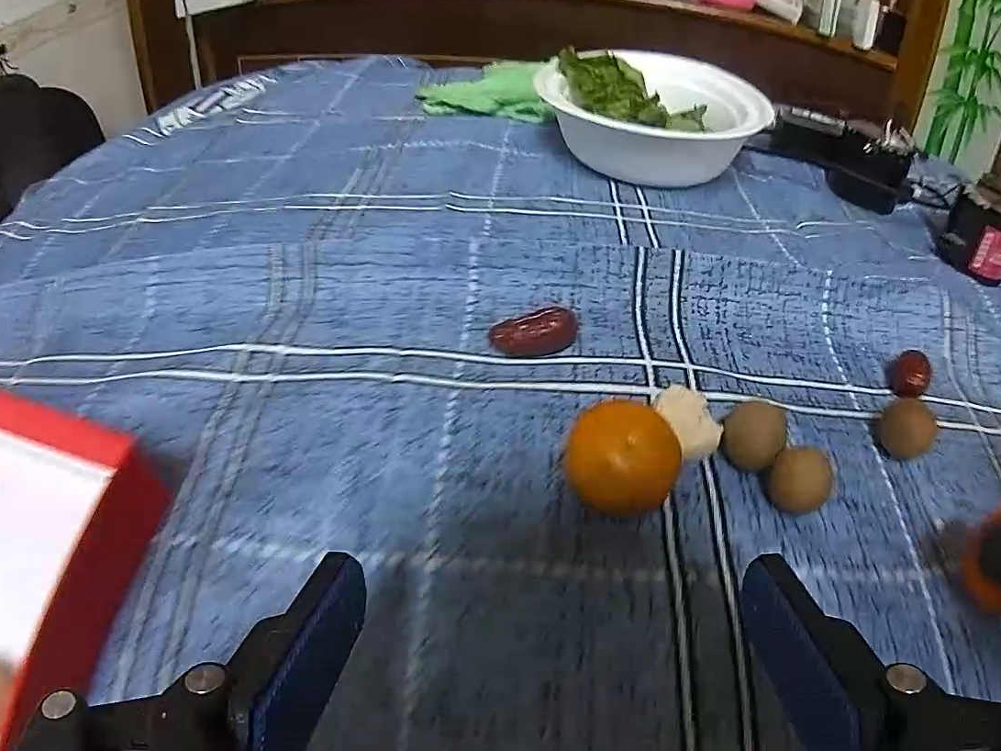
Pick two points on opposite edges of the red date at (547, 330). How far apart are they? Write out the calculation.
Actual size: about 3.1 cm
Edges: (495, 348), (577, 321)
Size in the image = sqrt((577 - 495)^2 + (348 - 321)^2) = 86 px
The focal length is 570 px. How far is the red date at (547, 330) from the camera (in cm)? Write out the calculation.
Depth = focal length * actual size / size in the image = 570 * 3.1 / 86 = 20.5 cm
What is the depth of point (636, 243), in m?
0.27
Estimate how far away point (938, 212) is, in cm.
34.5
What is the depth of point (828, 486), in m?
0.15
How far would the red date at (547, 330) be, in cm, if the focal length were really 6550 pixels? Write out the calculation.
Depth = focal length * actual size / size in the image = 6550 * 3.1 / 86 = 236.1 cm
